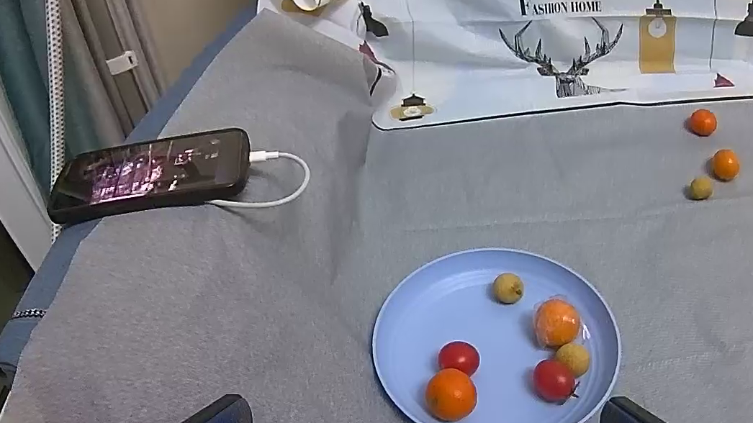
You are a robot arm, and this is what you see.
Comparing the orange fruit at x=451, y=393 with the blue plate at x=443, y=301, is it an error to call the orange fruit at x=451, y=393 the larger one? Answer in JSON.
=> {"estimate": "yes"}
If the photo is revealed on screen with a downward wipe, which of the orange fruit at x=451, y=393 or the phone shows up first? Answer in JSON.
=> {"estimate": "the phone"}
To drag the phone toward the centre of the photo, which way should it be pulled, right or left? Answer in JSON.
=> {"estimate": "right"}
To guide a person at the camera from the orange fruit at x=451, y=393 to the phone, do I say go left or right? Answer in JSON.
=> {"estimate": "left"}
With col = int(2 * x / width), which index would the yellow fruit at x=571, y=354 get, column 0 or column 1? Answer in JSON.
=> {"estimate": "column 1"}
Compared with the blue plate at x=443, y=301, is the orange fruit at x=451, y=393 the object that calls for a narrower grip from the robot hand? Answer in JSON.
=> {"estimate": "yes"}
